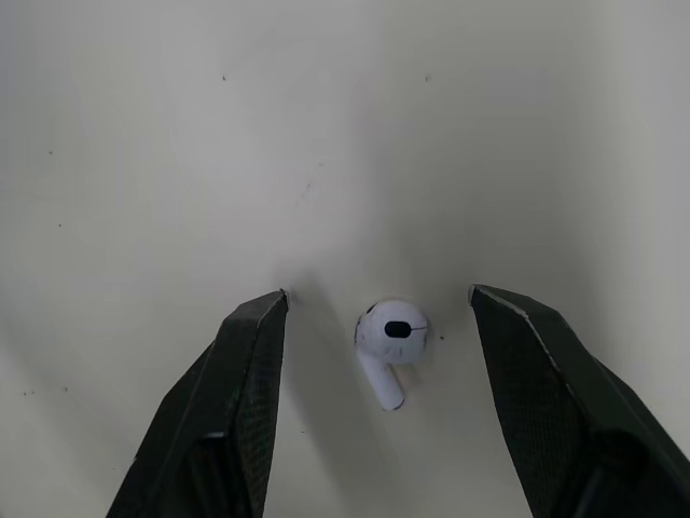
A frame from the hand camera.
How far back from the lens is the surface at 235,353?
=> Approximately 71 mm.
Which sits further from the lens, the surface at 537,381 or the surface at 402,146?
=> The surface at 402,146.
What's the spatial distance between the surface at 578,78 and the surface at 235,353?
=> Approximately 91 mm.
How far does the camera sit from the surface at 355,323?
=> Approximately 106 mm.
